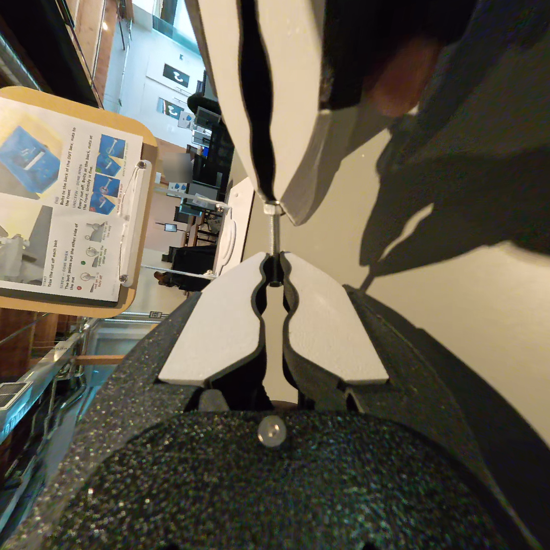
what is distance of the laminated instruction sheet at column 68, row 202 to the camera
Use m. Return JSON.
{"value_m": 0.367}

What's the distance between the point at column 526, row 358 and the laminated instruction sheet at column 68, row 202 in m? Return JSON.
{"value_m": 0.526}

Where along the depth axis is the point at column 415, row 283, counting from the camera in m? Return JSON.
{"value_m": 0.119}

